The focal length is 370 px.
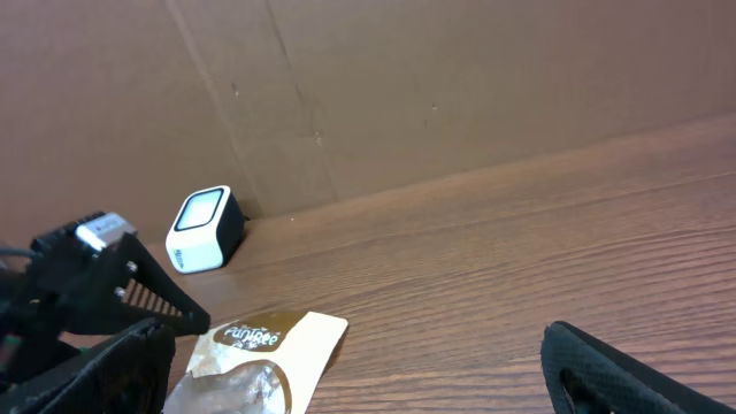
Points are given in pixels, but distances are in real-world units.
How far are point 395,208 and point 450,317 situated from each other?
251 millimetres

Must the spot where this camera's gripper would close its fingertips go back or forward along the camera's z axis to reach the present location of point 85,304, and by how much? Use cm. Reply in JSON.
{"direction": "forward", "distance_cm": 9.5}

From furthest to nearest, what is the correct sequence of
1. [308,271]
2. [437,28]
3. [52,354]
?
[437,28]
[308,271]
[52,354]

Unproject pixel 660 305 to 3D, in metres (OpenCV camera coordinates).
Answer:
(0.232, 0.078, 0.289)

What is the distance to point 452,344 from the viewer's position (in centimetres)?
31.5

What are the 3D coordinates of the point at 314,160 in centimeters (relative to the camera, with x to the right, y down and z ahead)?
(-8.5, -7.6, 63.5)

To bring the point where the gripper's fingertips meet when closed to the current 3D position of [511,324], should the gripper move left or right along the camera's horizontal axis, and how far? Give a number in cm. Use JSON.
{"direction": "right", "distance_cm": 12.5}

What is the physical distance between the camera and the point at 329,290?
435 mm

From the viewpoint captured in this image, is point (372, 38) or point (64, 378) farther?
point (372, 38)

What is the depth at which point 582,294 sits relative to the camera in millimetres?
321

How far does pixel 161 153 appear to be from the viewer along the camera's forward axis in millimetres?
661

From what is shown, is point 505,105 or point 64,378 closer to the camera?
point 64,378

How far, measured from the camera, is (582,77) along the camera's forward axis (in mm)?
530

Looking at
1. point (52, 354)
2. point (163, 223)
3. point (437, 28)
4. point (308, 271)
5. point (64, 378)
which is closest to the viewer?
point (64, 378)

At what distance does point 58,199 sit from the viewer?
2.423 feet

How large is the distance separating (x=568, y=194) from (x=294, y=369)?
1.243 ft

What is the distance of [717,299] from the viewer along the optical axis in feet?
0.916

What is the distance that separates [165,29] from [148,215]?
1.164 feet

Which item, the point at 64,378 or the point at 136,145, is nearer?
the point at 64,378

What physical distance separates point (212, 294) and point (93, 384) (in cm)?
46.7

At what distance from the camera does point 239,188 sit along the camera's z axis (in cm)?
67.6

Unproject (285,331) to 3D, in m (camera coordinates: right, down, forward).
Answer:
(-0.074, 0.118, 0.348)

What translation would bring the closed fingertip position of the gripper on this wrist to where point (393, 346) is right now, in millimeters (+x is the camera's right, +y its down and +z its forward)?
(26, 91, 237)

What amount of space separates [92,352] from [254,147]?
0.592m

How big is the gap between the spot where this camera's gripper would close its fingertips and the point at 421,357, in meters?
0.243

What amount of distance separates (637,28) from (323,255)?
20.51 inches

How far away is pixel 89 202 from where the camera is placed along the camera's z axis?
73.4 cm
